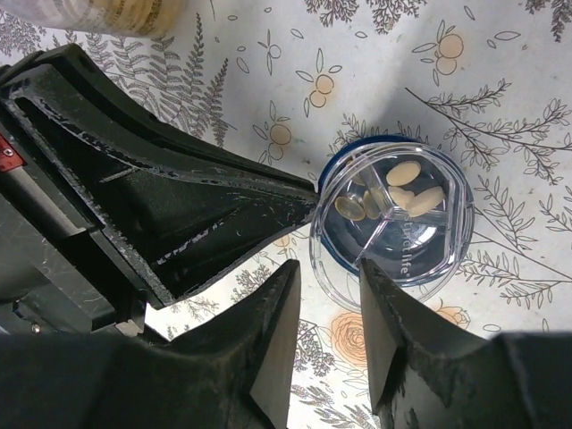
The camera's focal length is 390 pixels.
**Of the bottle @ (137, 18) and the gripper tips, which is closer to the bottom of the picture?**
The gripper tips are closer to the bottom edge than the bottle @ (137, 18).

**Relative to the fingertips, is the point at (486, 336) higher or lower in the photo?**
The point at (486, 336) is lower in the photo.

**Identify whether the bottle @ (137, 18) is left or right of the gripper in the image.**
Left for the bottle @ (137, 18).

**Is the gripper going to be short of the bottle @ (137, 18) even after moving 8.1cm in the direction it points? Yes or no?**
yes

